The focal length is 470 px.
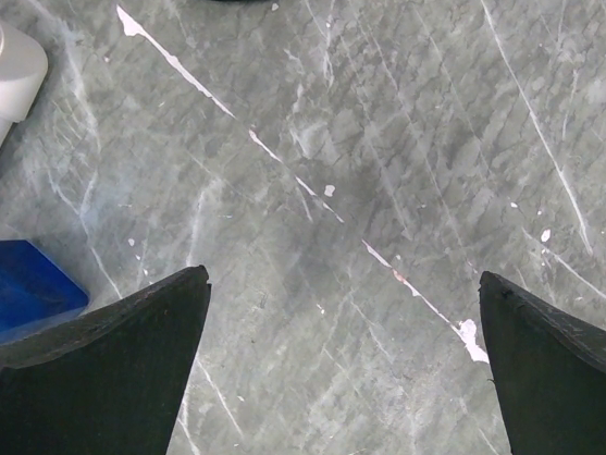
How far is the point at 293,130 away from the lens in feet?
0.987

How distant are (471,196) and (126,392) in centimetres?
24.3

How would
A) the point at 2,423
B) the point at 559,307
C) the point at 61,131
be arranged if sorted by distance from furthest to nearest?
the point at 61,131 → the point at 559,307 → the point at 2,423

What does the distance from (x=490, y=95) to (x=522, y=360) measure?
0.756 ft

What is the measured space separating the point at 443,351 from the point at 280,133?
0.569 ft

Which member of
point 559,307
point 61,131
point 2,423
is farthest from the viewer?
point 61,131

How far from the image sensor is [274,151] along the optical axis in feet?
0.990

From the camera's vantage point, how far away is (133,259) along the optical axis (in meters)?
0.309

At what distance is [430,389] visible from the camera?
29.3 centimetres

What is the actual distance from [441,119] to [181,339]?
0.733 ft

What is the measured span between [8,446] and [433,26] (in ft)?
0.986

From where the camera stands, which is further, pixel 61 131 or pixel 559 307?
pixel 61 131

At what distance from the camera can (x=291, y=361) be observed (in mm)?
301

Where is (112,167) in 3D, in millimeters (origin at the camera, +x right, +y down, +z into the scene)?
(-118, -38, 311)

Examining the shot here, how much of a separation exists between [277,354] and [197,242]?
0.087 m

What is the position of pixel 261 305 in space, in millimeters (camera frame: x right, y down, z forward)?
(-25, 49, 302)

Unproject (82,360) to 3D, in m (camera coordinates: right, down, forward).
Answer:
(-0.039, 0.024, 0.088)

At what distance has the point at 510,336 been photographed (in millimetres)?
112

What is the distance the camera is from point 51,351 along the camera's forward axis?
0.287ft

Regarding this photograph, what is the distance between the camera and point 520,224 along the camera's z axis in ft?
0.944

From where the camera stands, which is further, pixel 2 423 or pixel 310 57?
pixel 310 57

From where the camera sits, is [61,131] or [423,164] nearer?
[423,164]

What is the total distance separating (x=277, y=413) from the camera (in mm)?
302
